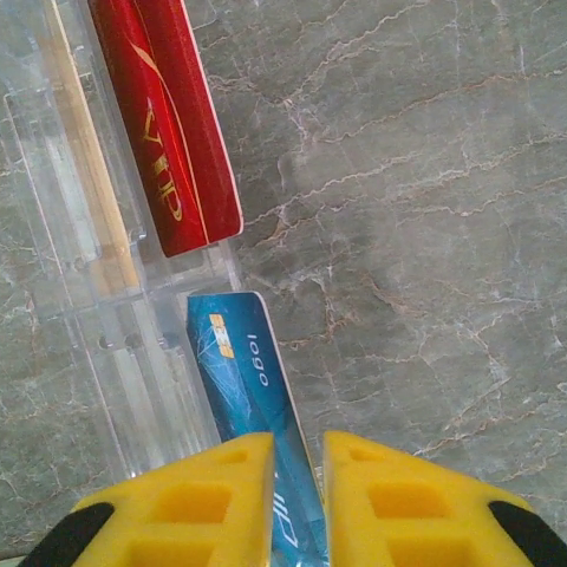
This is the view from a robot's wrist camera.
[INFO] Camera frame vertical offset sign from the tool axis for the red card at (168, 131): up
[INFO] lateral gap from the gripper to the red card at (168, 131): 1.1 in left
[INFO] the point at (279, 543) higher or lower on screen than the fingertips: lower
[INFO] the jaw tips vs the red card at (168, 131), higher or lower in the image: lower
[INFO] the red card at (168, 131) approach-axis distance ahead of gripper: 1.5 in
